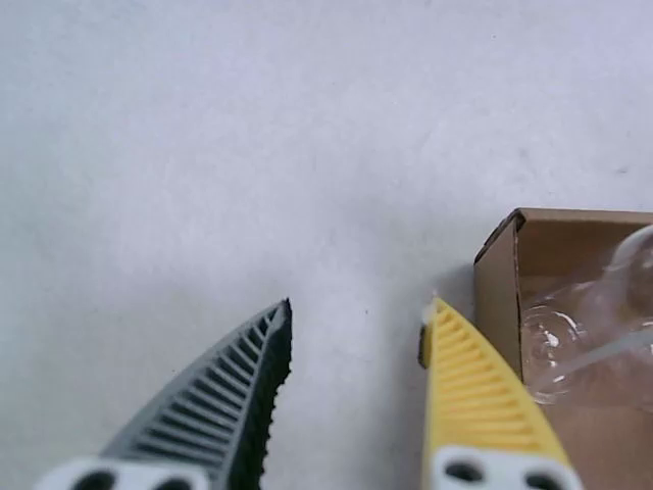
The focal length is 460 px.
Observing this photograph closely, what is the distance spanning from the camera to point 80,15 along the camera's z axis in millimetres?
243

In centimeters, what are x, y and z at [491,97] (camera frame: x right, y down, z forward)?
(8.7, -7.1, 23.3)

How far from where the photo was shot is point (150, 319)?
0.20 metres

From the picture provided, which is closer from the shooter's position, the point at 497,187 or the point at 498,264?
the point at 498,264

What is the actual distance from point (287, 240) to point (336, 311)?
3.9cm

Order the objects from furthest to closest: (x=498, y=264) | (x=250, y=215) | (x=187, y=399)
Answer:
(x=250, y=215)
(x=498, y=264)
(x=187, y=399)

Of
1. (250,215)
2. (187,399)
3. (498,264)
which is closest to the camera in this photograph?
(187,399)

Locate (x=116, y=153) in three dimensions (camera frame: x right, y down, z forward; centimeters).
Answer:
(-9.4, -4.1, 22.0)

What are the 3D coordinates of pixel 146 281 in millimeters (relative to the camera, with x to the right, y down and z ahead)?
(-74, 18, 201)

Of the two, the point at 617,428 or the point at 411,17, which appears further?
the point at 411,17

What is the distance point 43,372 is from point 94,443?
0.04 metres

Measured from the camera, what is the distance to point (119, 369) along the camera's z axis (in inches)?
7.45

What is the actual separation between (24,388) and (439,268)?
0.18 m

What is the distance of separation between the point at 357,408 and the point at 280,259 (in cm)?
7.0

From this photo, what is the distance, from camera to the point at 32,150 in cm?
22.0

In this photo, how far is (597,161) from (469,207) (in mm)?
68

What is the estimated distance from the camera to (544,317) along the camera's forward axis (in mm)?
188

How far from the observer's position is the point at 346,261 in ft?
0.67

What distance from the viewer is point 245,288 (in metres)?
0.20

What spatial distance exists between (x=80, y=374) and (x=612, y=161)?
25.6cm

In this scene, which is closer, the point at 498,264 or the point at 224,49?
the point at 498,264

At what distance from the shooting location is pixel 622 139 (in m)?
0.23

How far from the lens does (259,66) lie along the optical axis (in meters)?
0.24
